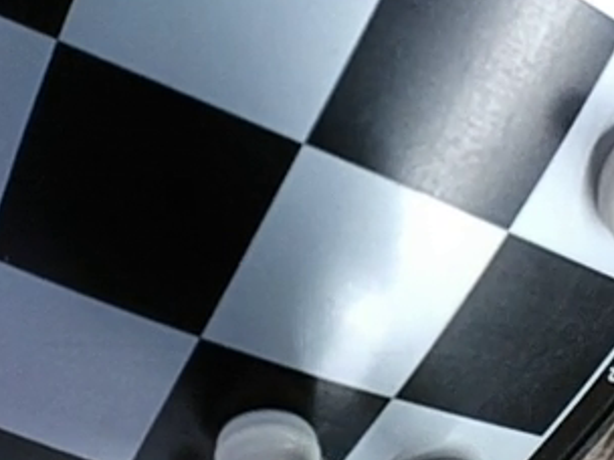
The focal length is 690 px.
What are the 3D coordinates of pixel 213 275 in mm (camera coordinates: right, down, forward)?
(-12, 6, 90)

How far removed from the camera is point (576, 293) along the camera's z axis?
0.099 m

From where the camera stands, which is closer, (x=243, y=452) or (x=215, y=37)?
(x=215, y=37)

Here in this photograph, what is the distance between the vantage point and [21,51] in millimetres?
73

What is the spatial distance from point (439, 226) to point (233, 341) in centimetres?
3.2

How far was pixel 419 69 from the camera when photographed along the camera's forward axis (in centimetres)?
8.0

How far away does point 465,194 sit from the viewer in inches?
3.50

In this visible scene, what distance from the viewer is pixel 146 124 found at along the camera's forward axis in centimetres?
7.9

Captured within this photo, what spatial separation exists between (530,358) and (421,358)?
1.8cm

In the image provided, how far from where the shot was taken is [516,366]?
0.344ft

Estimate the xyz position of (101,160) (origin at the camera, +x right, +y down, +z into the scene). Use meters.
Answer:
(-0.025, -0.008, 0.081)

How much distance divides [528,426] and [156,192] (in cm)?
7.4

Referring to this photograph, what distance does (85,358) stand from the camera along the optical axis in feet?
0.311

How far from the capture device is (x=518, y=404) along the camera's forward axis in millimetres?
109

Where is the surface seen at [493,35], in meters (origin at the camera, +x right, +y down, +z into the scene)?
(0.023, -0.023, 0.079)

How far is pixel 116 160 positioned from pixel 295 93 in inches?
0.91

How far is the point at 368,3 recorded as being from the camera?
0.075m

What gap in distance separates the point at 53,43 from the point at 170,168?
21 mm

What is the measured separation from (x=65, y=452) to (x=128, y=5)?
0.236ft
